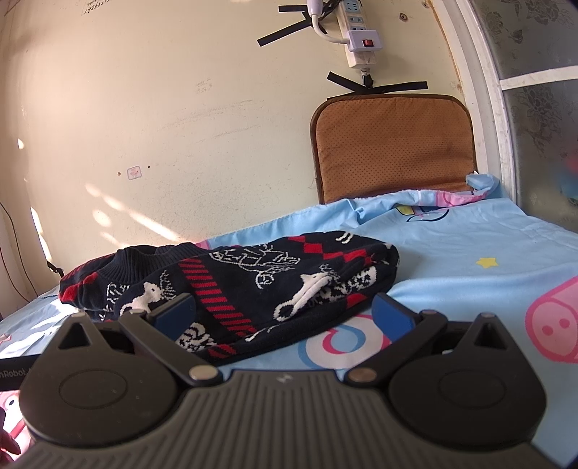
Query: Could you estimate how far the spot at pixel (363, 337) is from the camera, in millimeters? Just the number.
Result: 190
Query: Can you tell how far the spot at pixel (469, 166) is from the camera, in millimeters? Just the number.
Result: 473
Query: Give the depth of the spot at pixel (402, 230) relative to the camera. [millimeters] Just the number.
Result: 371
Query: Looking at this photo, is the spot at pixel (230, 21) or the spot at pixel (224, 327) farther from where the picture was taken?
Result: spot at pixel (230, 21)
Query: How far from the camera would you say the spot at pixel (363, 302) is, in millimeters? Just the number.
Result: 221
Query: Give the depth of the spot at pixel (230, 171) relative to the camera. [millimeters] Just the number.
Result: 491
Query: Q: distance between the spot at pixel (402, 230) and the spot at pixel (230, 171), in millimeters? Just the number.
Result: 319
